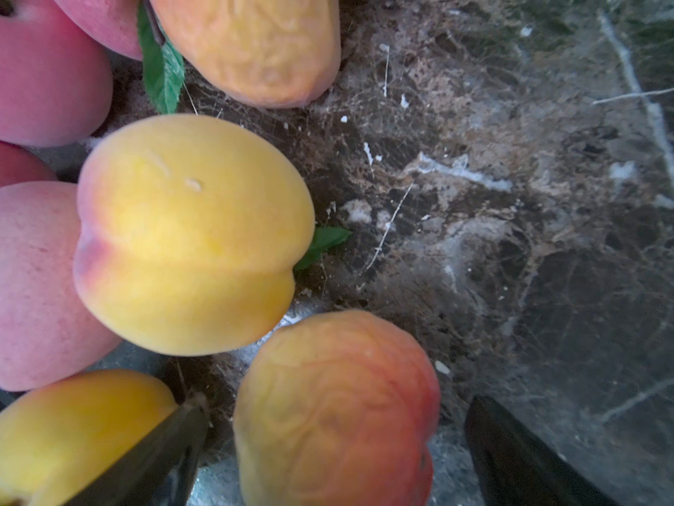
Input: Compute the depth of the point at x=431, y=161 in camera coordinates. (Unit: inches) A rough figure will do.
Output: 5 inches
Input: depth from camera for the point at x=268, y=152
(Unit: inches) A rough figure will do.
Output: 4 inches
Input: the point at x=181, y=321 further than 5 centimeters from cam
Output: yep
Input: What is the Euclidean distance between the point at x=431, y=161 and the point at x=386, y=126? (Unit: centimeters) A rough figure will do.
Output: 3 centimeters
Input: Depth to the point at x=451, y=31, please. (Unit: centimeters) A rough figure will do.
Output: 13 centimeters
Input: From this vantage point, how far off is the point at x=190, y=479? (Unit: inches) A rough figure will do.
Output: 3 inches
